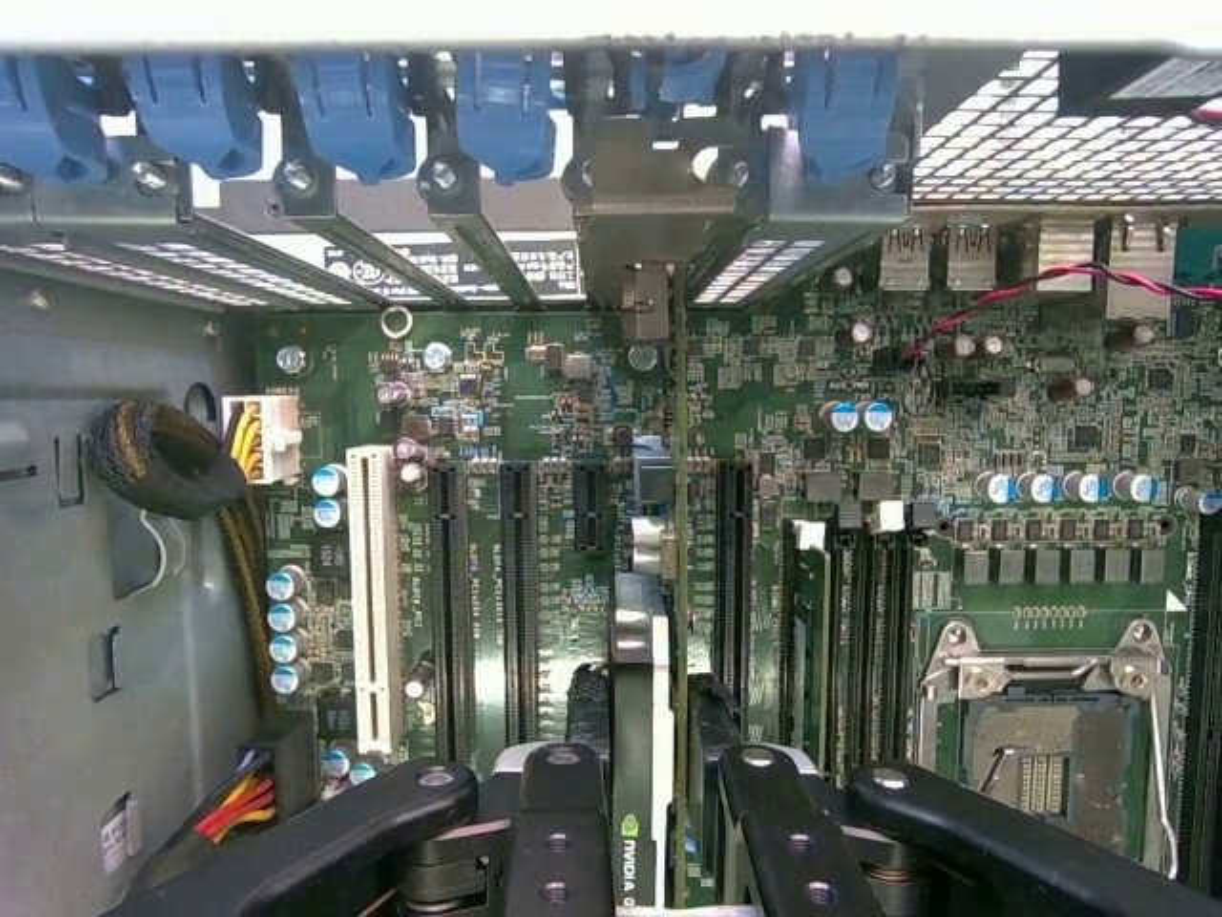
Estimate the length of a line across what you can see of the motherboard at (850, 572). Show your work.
Real size ≈ 27.3 cm
Opposite edges: (269, 591), (1200, 561)
Apparent size = sqrt((1200 - 269)^2 + (591 - 561)^2) = 931 px
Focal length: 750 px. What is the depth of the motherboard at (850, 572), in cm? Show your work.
Depth = focal length * real size / apparent size = 750 * 27.3 / 931 = 22.0 cm
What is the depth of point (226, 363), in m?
0.21
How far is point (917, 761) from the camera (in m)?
0.22
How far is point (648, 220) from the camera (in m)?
0.11
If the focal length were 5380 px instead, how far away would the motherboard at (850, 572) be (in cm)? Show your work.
Depth = focal length * real size / apparent size = 5380 * 27.3 / 931 = 157.8 cm
